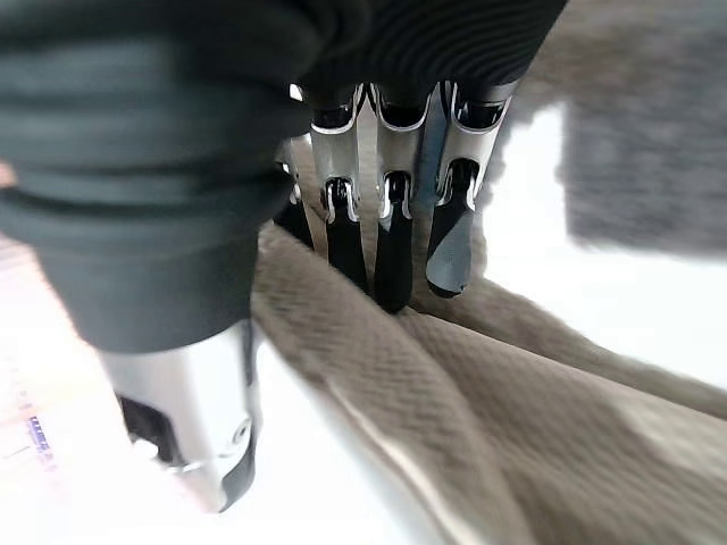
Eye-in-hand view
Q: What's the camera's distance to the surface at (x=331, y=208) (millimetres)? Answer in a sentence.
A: Seen from the camera, the surface at (x=331, y=208) lies at a depth of 129 millimeters.
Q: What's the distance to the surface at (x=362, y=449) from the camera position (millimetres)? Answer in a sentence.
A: The camera sees the surface at (x=362, y=449) at a depth of 84 millimeters.
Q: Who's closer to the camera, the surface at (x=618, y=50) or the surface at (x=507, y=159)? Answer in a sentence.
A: When the surface at (x=618, y=50) and the surface at (x=507, y=159) are compared by distance to the camera, the closer is the surface at (x=618, y=50).
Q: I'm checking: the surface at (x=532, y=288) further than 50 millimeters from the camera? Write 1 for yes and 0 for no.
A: 1
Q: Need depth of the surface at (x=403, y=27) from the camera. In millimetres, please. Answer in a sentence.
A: In camera coordinates, the surface at (x=403, y=27) has a depth of 60 millimeters.
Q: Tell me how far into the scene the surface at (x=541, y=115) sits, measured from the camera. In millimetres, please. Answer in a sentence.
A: The surface at (x=541, y=115) has a depth from the camera of 99 millimeters.
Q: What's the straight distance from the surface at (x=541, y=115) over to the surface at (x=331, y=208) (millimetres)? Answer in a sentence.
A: The distance from the surface at (x=541, y=115) to the surface at (x=331, y=208) is 68 millimeters.
